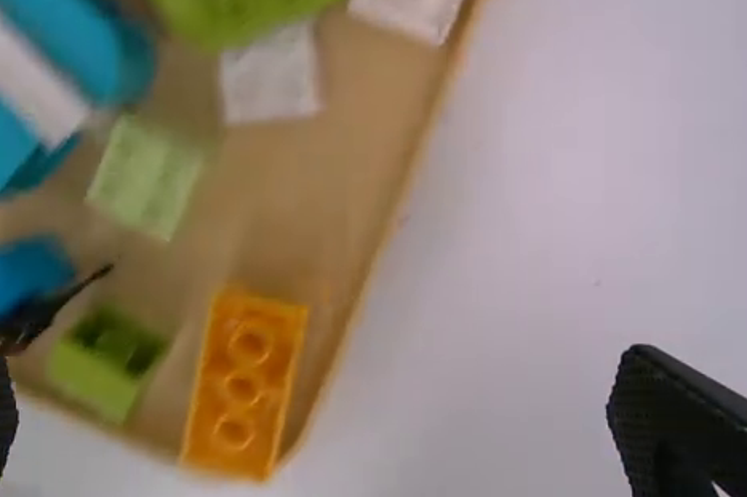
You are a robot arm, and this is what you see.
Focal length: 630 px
- width of the orange block at column 253, row 334 (centimetres): 3.2
- estimated 3D distance, the orange block at column 253, row 334 to the green block at column 99, row 363 (centimetres): 5.2
- the green block at column 99, row 363 width, estimated (centimetres): 3.2
